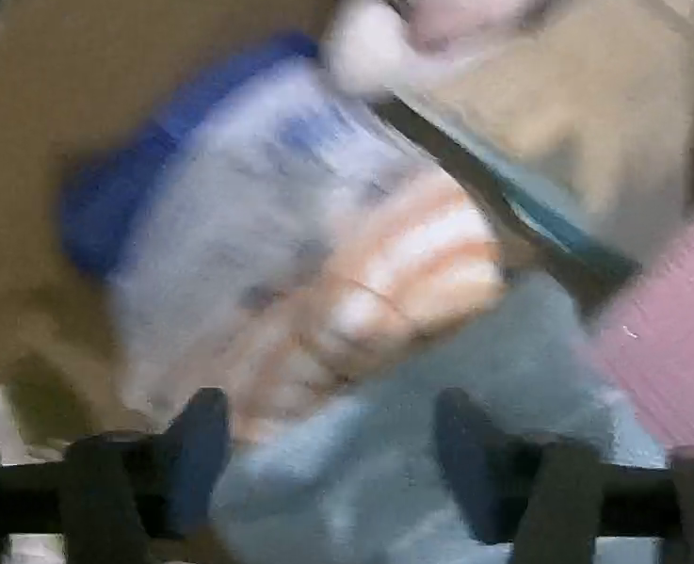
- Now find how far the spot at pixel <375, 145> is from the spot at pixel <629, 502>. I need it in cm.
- 15.7 cm.
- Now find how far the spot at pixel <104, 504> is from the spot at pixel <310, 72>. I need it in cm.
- 19.0 cm.
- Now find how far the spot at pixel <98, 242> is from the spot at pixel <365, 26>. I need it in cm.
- 12.3 cm.
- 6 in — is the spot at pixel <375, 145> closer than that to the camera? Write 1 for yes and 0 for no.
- 0
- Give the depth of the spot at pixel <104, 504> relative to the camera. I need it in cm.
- 8.0 cm.
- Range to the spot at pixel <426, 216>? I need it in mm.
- 212 mm.
